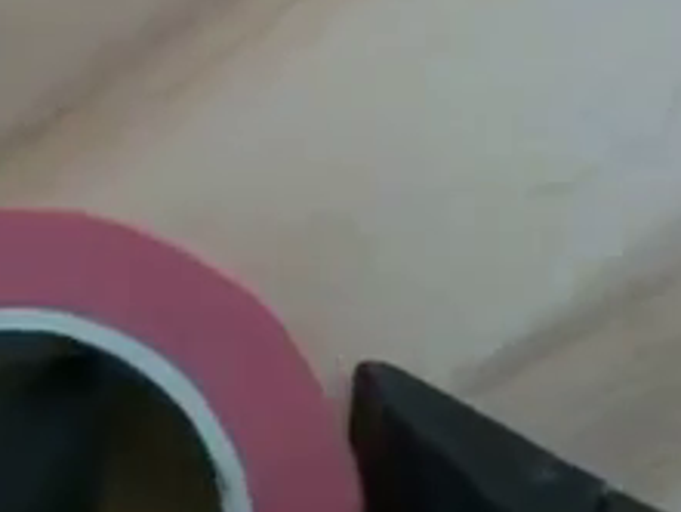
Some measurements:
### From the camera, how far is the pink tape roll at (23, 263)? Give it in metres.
Looks like 0.090 metres.

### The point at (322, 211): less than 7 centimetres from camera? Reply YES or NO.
NO

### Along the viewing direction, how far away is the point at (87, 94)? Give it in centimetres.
Depth: 11.9 centimetres.

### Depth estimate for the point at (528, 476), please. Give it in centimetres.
Roughly 8.1 centimetres from the viewpoint.

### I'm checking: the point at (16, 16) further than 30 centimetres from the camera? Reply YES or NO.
NO

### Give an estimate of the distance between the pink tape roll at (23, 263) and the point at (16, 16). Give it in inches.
Roughly 1.8 inches in a straight line.

